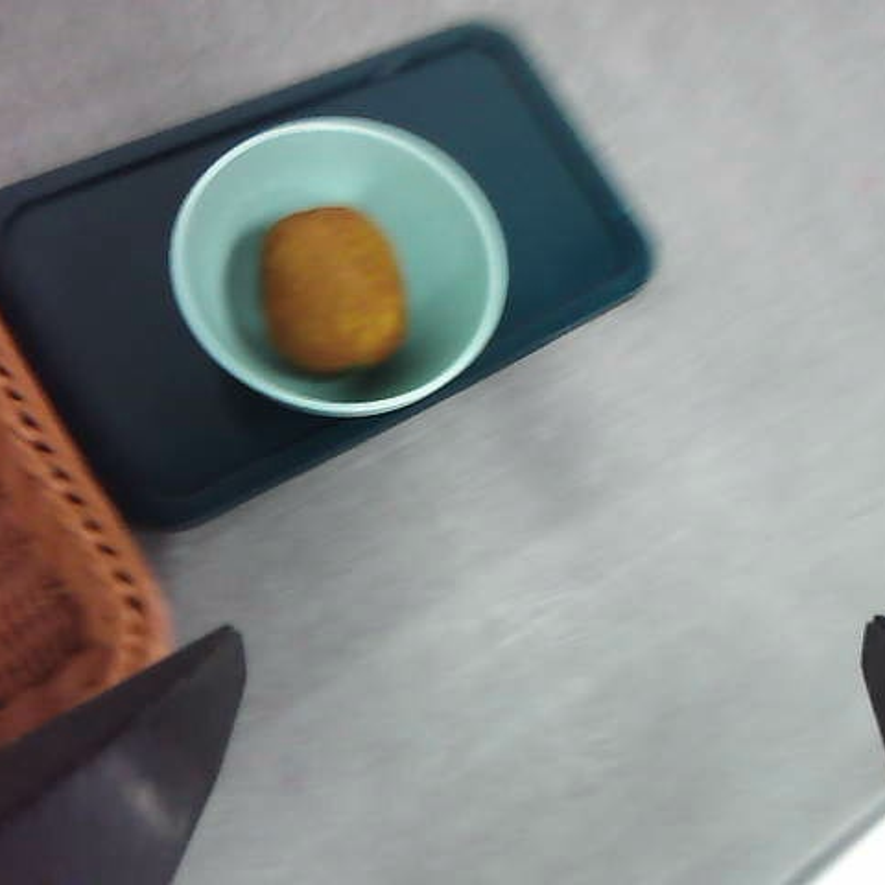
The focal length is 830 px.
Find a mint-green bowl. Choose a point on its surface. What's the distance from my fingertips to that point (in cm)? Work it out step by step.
Where the fingertips would meet: at (564, 644), depth ≈ 12.3 cm
Mint-green bowl: at (365, 165), depth ≈ 35.5 cm
Ahead = object depth - fingertip depth = 35.5 - 12.3 = 23.2 cm
Right of the fingertips ≈ -8.2 cm
Down from the fingertips ≈ -14.8 cm
Straight-line distance = √(ahead² + right² + down²) = √(23.2² + (-8.2)² + (-14.8)²) = 28.7 cm
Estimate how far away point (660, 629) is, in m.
0.37
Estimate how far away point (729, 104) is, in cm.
46.2
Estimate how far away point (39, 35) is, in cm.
38.5
